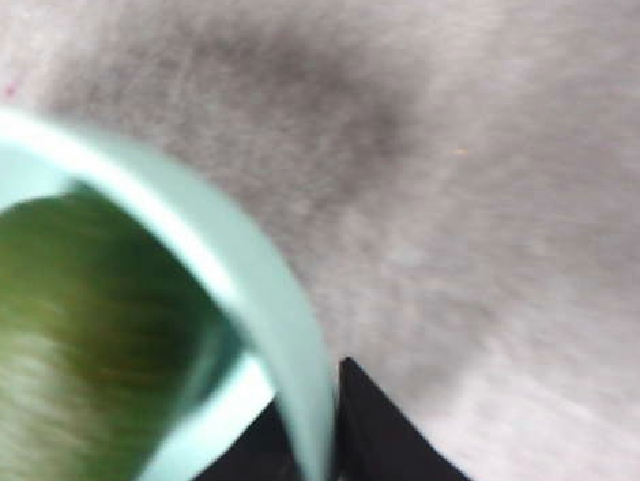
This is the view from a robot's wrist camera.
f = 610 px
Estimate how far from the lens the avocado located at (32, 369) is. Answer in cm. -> 10.2 centimeters
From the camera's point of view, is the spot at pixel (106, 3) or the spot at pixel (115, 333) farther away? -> The spot at pixel (106, 3)
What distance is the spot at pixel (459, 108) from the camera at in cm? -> 12.8 centimeters
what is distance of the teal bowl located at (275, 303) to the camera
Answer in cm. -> 12.9 centimeters
